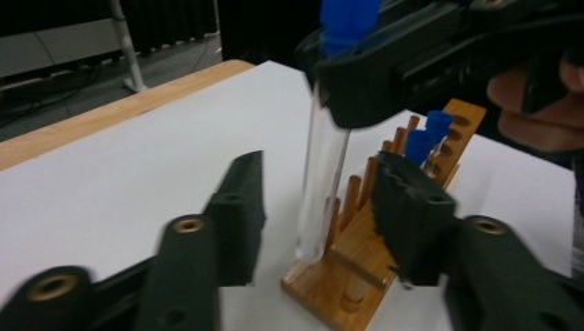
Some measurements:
<question>Estimate, in the real 3D scene, the distance from point [291, 162] to point [241, 170].
A) 644 mm B) 412 mm C) 1008 mm D) 263 mm</question>
<answer>D</answer>
<question>Find the depth of point [291, 162].
A) 354 mm B) 103 mm C) 191 mm</question>
<answer>A</answer>
<question>Depth comparison between point [378, 68] and point [511, 288]: which is farther?
A) point [511, 288] B) point [378, 68]</question>
<answer>B</answer>
<question>What's the distance from my viewpoint to point [485, 224]?
A) 38 mm B) 68 mm C) 121 mm</question>
<answer>B</answer>
<question>Now find how far point [511, 288] is from point [514, 65].
A) 60 mm B) 13 mm C) 28 mm</question>
<answer>A</answer>
<question>is the camera less than 70 mm away from point [241, 170]
A) Yes B) No</question>
<answer>B</answer>
